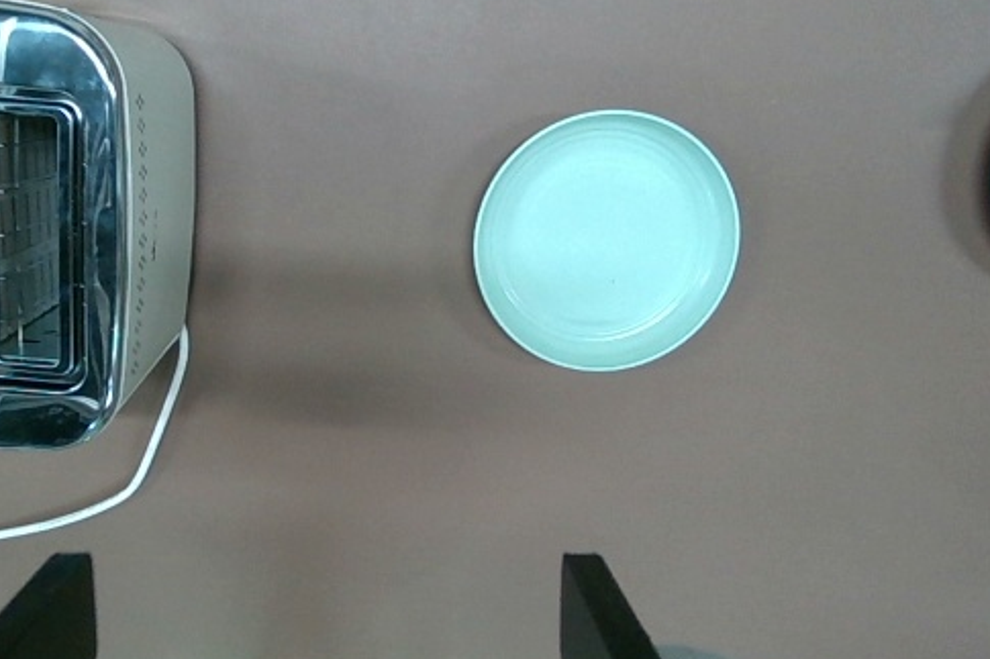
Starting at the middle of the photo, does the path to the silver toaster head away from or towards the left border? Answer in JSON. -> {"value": "towards"}
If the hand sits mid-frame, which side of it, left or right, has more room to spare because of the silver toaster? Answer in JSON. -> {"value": "right"}
